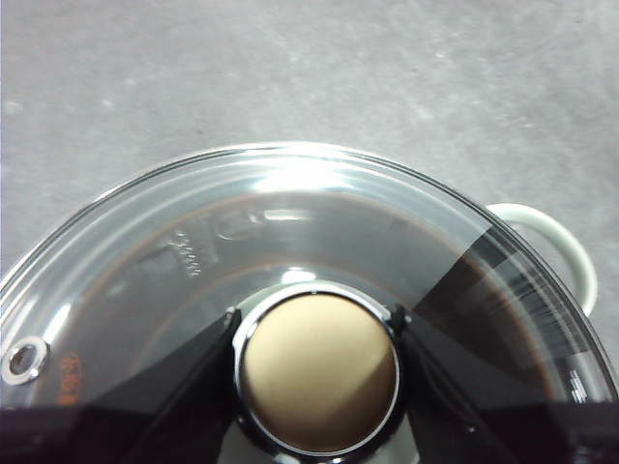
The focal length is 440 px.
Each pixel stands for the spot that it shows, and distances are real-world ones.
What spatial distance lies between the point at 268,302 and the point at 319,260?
0.283ft

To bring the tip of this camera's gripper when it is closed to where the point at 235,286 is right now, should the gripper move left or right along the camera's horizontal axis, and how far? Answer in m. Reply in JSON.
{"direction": "left", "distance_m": 0.035}

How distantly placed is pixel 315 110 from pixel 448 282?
0.889 ft

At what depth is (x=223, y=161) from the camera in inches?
7.51

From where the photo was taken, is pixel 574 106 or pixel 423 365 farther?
pixel 574 106

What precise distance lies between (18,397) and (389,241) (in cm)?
15.2

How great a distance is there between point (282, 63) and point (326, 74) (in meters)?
0.04

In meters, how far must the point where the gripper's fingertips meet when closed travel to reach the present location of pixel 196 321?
0.07

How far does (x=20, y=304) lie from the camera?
0.531 ft

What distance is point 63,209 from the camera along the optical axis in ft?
1.14

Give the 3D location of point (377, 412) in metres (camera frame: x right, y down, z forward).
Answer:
(0.014, 0.042, 0.104)

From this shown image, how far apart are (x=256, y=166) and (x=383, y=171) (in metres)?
0.06

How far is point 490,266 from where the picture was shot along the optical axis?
18.3cm

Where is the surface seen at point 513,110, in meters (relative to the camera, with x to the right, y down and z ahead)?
(0.191, -0.119, 0.430)

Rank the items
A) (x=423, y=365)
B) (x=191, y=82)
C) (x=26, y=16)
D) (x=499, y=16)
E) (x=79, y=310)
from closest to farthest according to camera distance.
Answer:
(x=423, y=365)
(x=79, y=310)
(x=191, y=82)
(x=26, y=16)
(x=499, y=16)

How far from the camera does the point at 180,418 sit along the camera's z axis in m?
0.09

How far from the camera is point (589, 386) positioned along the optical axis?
16.9 cm

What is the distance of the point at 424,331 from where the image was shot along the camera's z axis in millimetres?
111

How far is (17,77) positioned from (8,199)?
13.9 cm

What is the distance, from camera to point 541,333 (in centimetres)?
17.7

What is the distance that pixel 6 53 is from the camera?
42.7cm

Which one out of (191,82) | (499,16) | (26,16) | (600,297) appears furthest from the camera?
(499,16)

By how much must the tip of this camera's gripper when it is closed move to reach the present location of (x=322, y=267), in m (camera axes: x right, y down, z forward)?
(0.003, -0.011, 0.063)

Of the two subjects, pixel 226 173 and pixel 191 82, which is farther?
pixel 191 82

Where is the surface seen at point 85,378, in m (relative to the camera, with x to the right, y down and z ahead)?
(-0.088, 0.055, 0.167)

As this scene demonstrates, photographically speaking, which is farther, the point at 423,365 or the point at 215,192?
the point at 215,192

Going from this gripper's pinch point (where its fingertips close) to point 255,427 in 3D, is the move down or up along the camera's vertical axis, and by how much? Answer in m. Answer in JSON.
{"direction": "down", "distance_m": 0.018}
